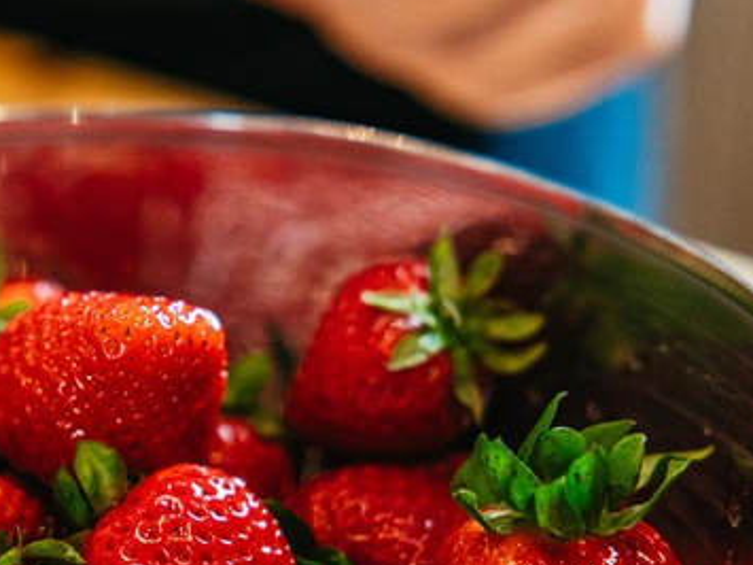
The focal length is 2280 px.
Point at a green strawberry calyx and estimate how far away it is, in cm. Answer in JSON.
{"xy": [567, 478], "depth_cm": 35.7}
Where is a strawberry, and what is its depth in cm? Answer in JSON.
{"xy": [563, 553], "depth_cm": 36.0}
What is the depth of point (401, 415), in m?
0.413
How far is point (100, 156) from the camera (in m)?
0.465
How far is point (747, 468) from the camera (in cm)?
38.1
